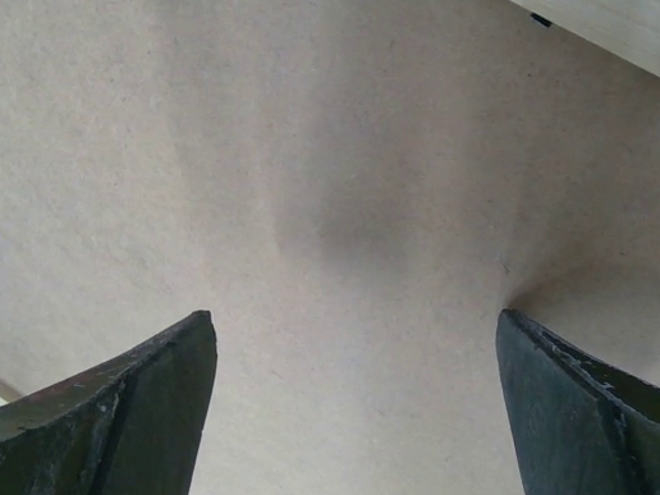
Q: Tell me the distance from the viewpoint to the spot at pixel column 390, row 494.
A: 9.1 in
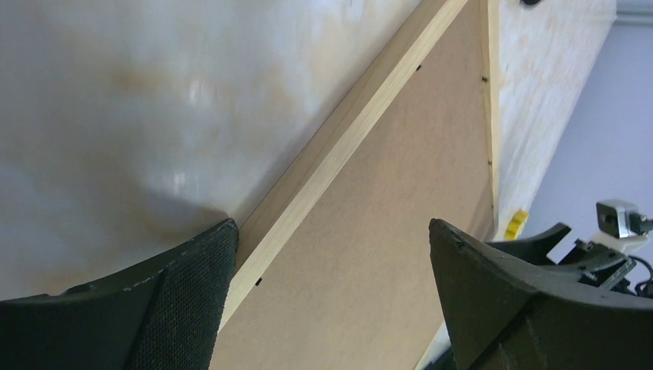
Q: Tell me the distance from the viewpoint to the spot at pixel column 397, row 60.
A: 6.9 in
